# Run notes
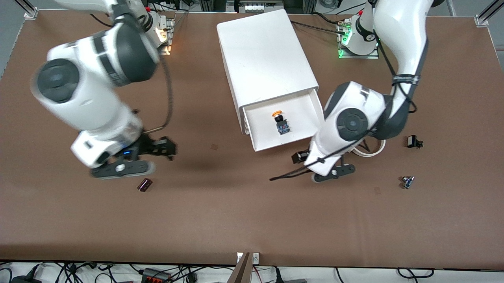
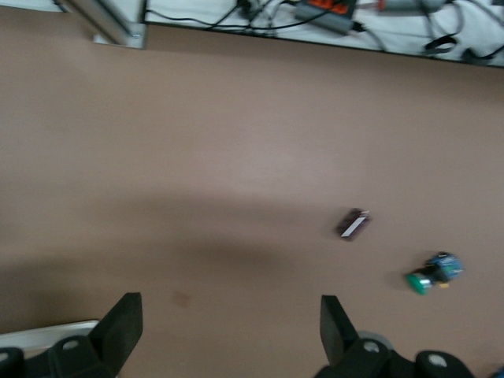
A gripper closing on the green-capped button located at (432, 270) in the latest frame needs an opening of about 4.7cm.
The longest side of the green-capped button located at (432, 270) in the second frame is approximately 8.6cm.
